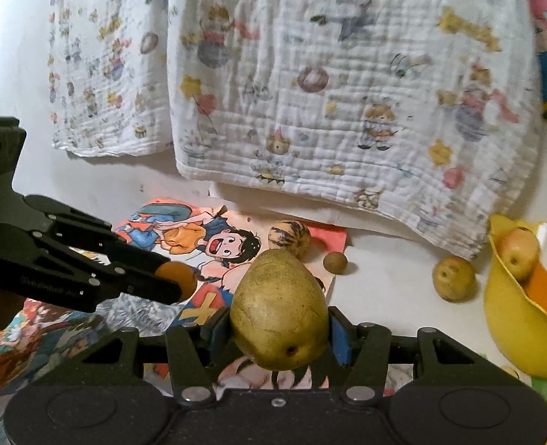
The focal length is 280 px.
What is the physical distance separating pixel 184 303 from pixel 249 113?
235 millimetres

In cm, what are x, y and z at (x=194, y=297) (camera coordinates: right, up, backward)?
(-8.7, -8.1, -29.3)

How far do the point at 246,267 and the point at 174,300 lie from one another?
0.563 feet

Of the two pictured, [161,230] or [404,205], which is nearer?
[404,205]

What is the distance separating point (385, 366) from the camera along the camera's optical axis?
63mm

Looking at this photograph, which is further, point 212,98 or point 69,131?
point 69,131

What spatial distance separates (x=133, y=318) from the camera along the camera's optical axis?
26.7 centimetres

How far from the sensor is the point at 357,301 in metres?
0.294

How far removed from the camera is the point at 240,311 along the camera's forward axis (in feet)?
0.397

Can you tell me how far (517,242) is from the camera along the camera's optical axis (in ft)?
0.693

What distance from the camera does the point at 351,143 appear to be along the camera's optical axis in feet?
1.007

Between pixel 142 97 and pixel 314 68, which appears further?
pixel 142 97

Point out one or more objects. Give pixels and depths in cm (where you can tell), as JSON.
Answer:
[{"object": "small yellow fruit", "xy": [454, 278], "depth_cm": 25.8}, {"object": "printed white cloth", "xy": [332, 99], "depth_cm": 29.2}, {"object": "large yellow-green pear", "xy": [279, 309], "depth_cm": 11.5}, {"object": "small brown fruit", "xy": [335, 262], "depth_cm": 33.0}, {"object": "cartoon mat", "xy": [186, 230], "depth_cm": 42.1}, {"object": "yellow bowl", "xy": [516, 324]}]

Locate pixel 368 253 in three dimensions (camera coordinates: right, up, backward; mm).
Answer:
(129, -41, -366)

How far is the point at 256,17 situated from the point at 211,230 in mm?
309

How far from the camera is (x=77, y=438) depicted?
0.101 feet

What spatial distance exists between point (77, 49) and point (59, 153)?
33.5 centimetres

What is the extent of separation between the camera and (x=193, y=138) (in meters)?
0.331
